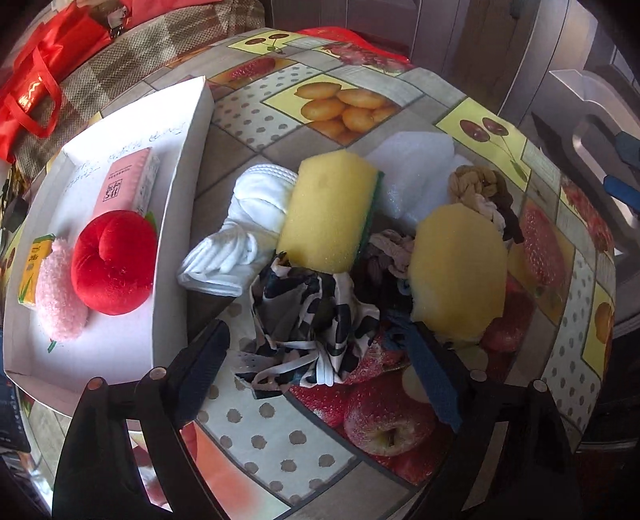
### Quick check: how far is the white tray at x=169, y=224 from the pink tissue pack at x=122, y=182, in cm? Write numbers in words.
Eight centimetres.

### which one closer to camera, the white tray at x=169, y=224 or the pink tissue pack at x=122, y=182?
The white tray.

### distance camera the red plush at x=115, y=264
(in cm) Write numbers in words.
Ten centimetres.

### How far does the camera sit from pixel x=392, y=332, in cm? Write numbers in words.
Twelve centimetres.

### Can you tell how far pixel x=229, y=226 is from the camera, in cm? Write numbers in words.
Thirteen centimetres.

